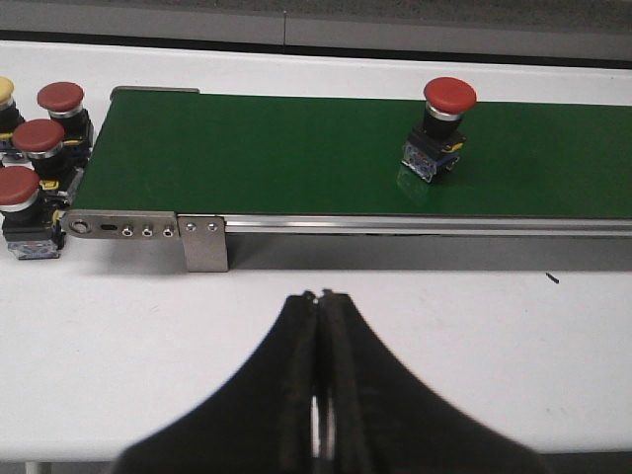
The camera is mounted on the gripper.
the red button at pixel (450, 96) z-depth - 35 centimetres
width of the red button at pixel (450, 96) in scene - 4 centimetres
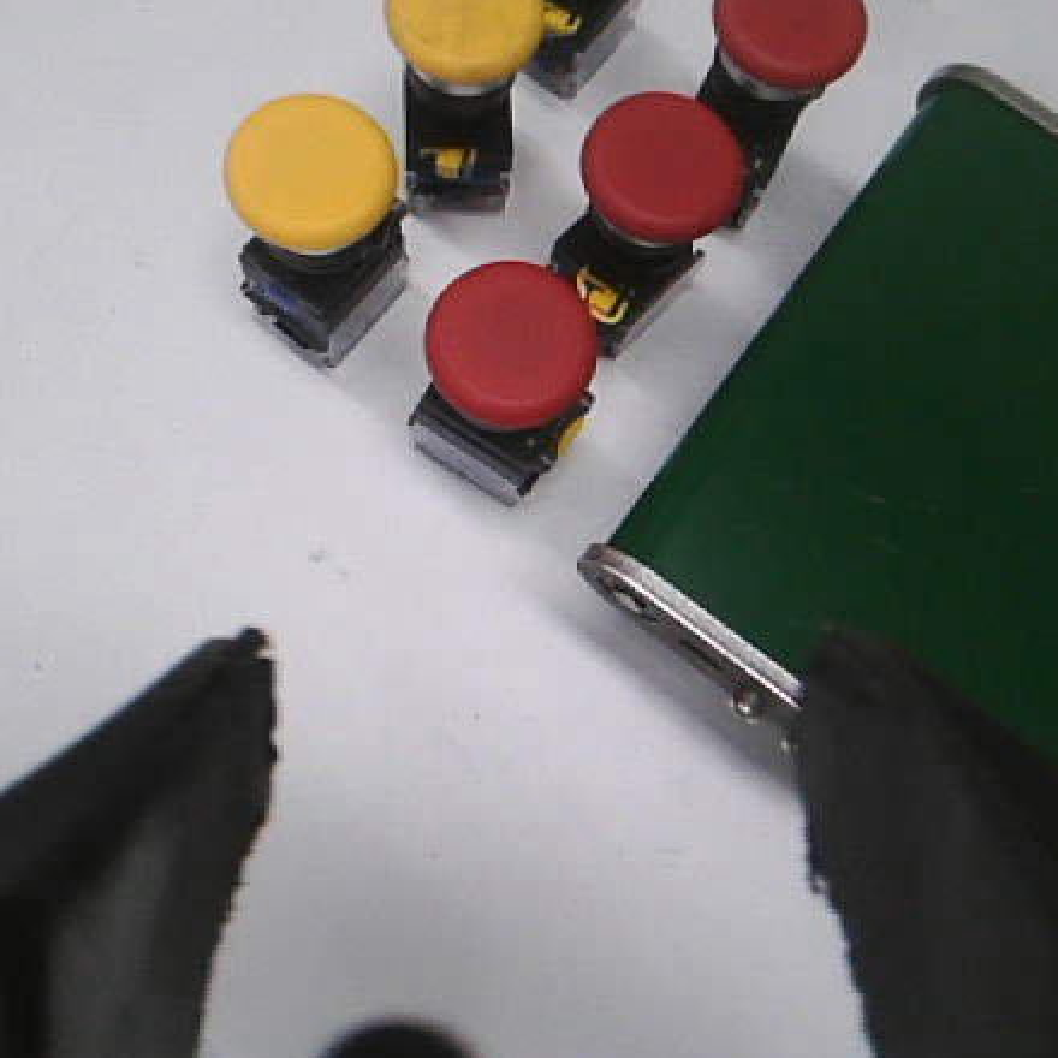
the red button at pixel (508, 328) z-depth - 25 centimetres
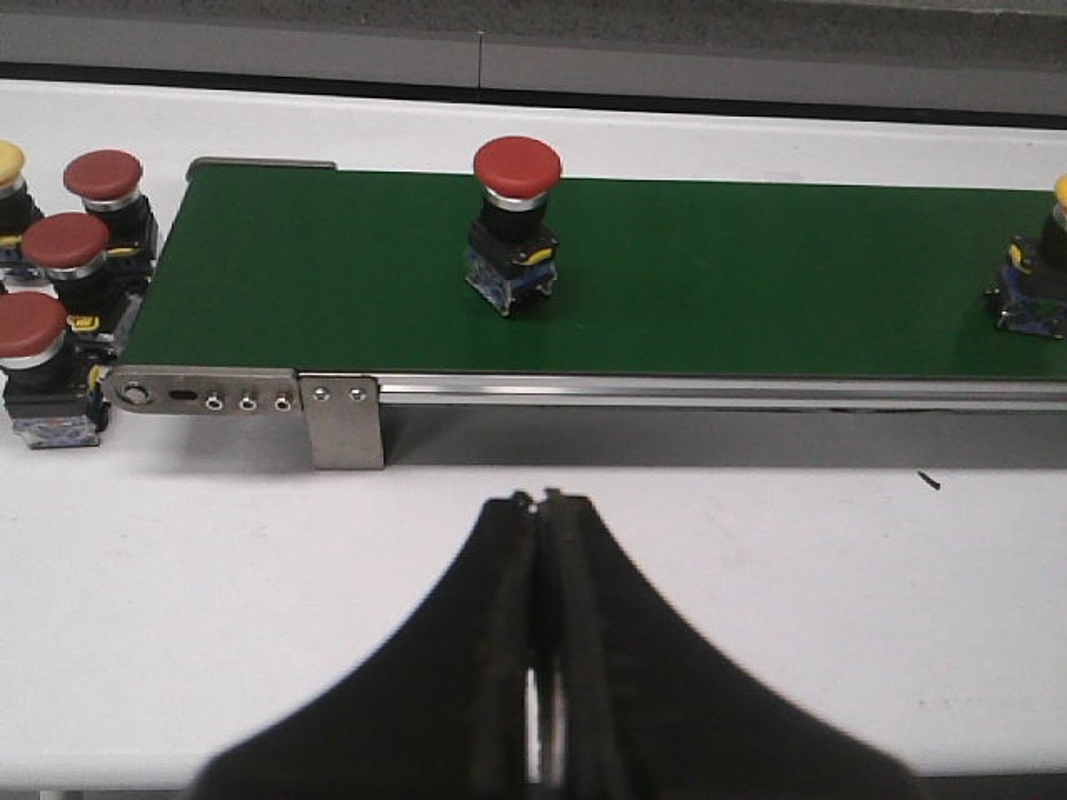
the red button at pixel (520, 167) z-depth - 35 centimetres
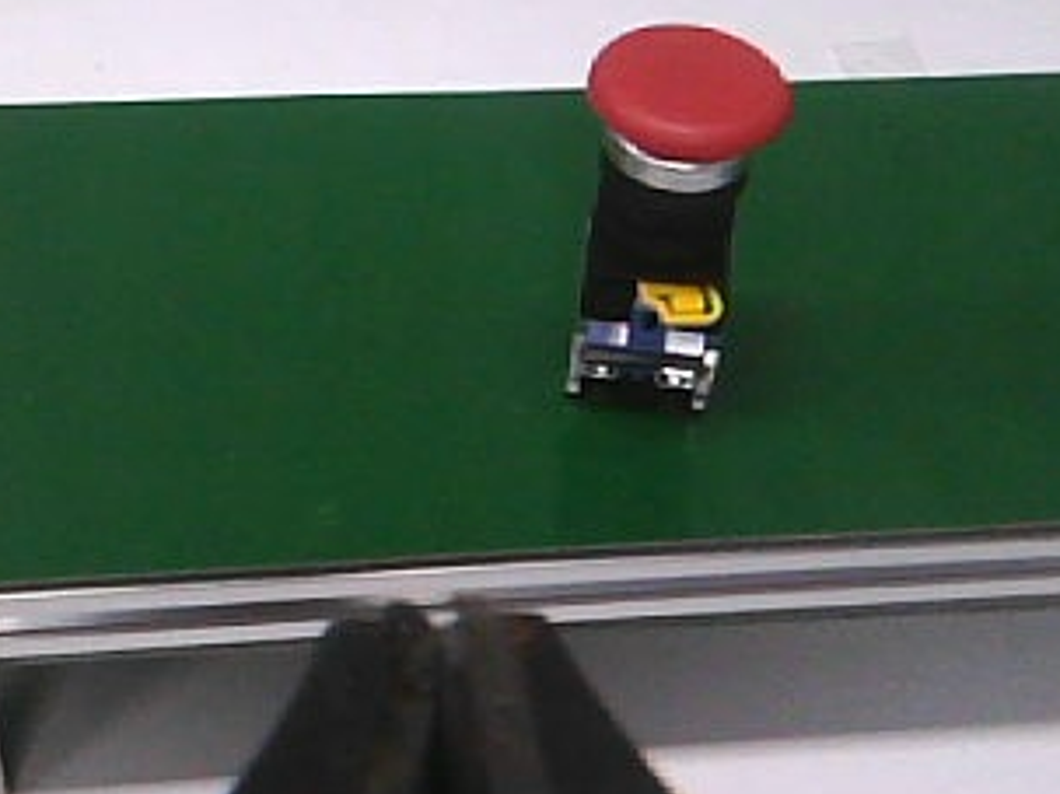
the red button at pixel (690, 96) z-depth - 32 centimetres
